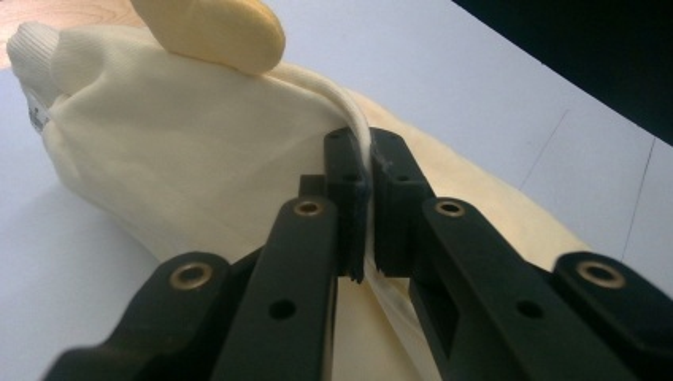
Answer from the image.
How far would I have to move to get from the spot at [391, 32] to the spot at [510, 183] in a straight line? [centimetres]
19.4
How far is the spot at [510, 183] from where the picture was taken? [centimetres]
28.1
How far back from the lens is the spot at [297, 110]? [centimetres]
12.3
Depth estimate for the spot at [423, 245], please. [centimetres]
8.2
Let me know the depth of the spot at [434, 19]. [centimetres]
39.2
